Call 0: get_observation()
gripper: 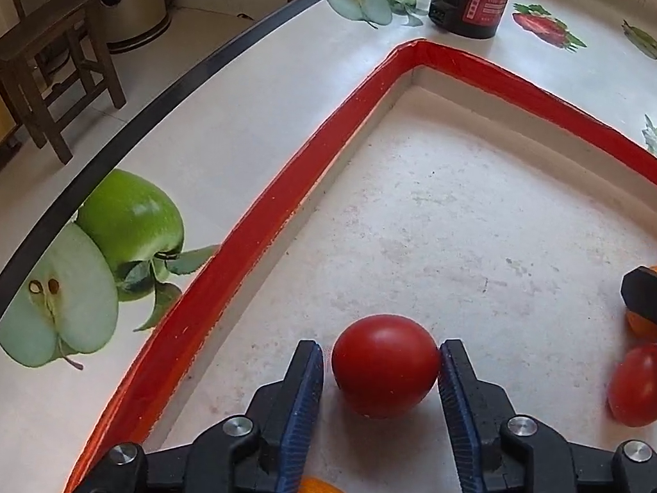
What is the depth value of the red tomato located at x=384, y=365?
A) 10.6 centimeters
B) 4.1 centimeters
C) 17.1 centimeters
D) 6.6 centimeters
A) 10.6 centimeters
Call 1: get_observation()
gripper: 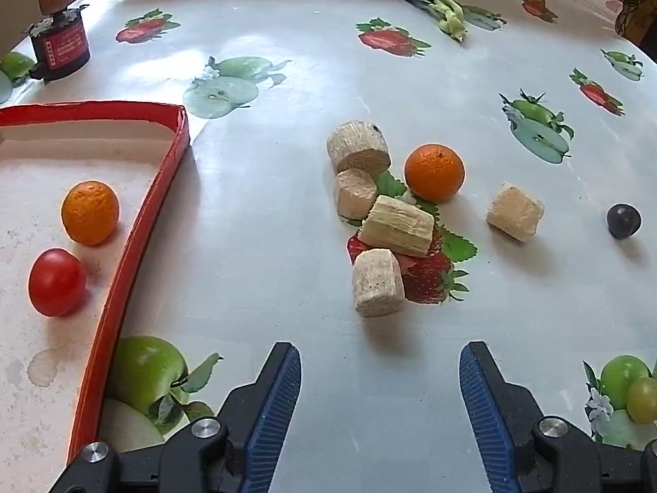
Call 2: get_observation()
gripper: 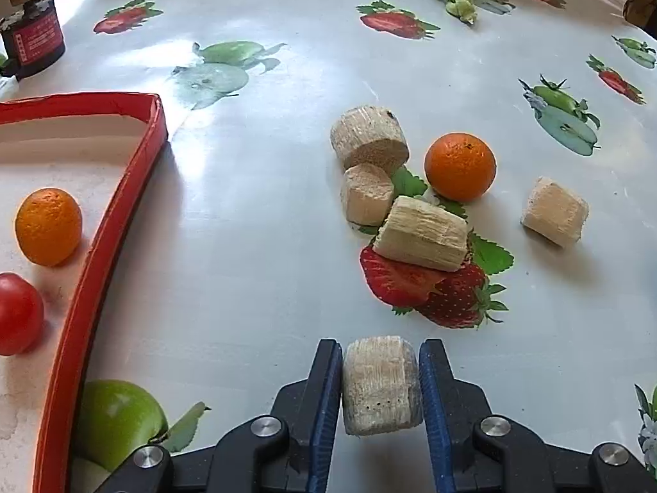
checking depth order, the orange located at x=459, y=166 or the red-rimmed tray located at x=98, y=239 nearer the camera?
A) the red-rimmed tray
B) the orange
A) the red-rimmed tray
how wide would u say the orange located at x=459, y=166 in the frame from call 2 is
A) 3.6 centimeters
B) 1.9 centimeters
A) 3.6 centimeters
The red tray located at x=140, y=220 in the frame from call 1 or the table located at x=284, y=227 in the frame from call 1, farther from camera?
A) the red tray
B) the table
B) the table
